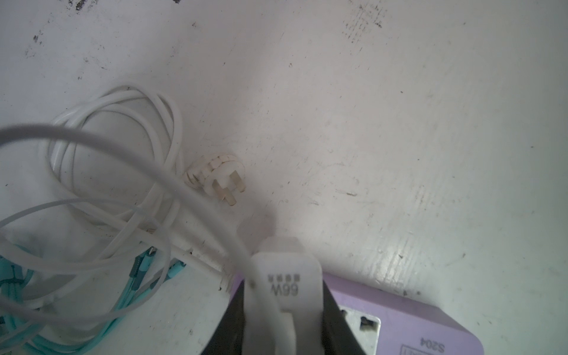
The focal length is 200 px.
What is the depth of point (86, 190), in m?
0.185
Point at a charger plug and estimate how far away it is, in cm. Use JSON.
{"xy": [286, 277], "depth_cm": 7.3}
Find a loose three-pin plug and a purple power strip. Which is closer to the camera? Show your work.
Loose three-pin plug: pixel (221, 178), depth ≈ 15.3 cm
Purple power strip: pixel (414, 326), depth ≈ 12.0 cm
Comparison: 12.0 < 15.3
Closer: purple power strip
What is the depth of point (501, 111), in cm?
16.5
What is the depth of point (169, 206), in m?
0.176
